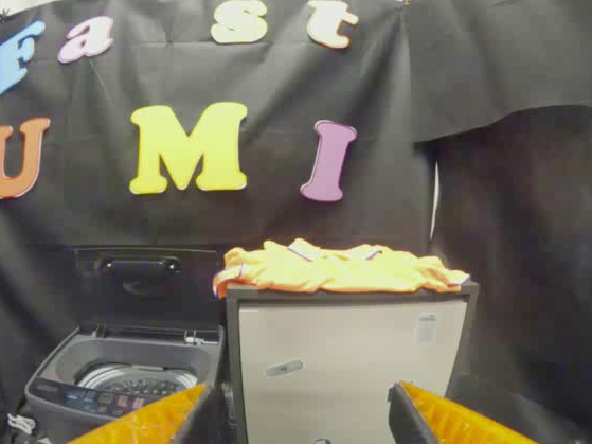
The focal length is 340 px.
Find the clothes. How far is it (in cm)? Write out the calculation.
Pixel: (338, 268)
Opposite edges: (223, 267), (446, 265)
Size in the image = √((446 - 223)² + (267 - 265)²) = 223 px
Physical size ≈ 37.5 cm
Distance = focal length × physical size / size in the image = 340 × 37.5 / 223 = 57.2 cm
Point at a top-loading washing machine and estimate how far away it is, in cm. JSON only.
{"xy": [121, 379], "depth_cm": 64.5}
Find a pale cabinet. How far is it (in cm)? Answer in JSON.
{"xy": [343, 411], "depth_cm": 51.3}
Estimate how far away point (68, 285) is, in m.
0.928
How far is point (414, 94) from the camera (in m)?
1.005
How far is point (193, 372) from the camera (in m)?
0.699
